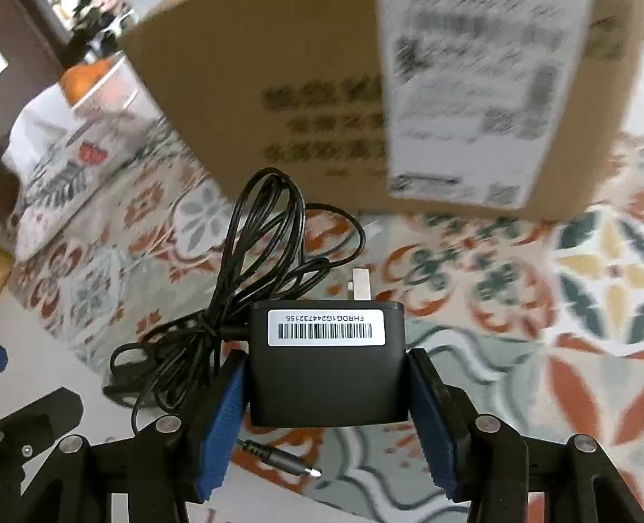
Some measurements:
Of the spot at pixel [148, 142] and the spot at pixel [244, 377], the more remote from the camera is the spot at pixel [148, 142].
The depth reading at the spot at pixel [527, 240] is seven inches.
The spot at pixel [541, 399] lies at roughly five inches from the camera.
